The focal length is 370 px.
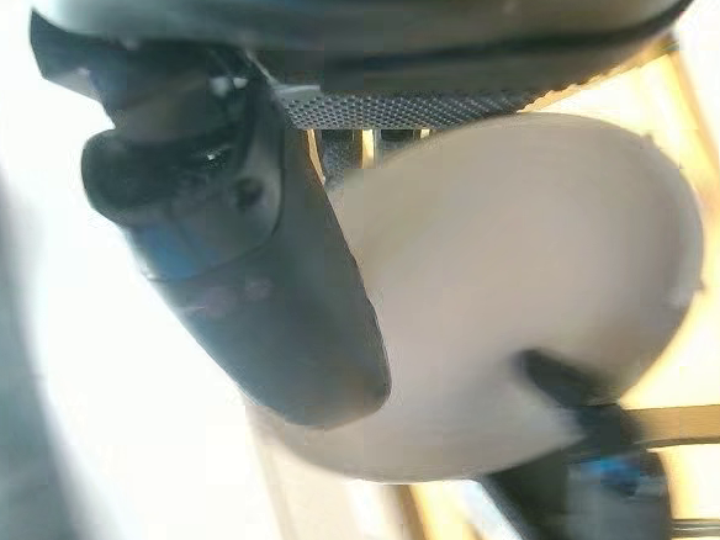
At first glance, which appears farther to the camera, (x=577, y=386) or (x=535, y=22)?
(x=577, y=386)

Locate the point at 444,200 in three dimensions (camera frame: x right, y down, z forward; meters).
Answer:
(0.026, -0.022, 0.116)

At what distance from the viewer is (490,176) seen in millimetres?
113

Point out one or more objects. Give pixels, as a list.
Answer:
- plate [524, 292]

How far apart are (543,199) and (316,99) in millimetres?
87

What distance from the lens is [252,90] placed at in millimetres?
46

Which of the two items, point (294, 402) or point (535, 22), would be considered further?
point (294, 402)

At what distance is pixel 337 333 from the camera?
0.07m

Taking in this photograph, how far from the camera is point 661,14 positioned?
4.7 centimetres

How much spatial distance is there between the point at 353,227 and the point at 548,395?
132 mm

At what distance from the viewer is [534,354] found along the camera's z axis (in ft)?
0.53

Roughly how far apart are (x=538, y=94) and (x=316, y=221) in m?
0.04

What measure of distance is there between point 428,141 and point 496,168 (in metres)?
0.02

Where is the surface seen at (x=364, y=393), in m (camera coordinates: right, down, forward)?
(0.001, 0.027, 0.081)

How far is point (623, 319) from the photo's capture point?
6.62 inches

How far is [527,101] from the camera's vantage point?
0.202ft

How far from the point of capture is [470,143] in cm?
10.6

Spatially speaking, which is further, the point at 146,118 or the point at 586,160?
the point at 586,160
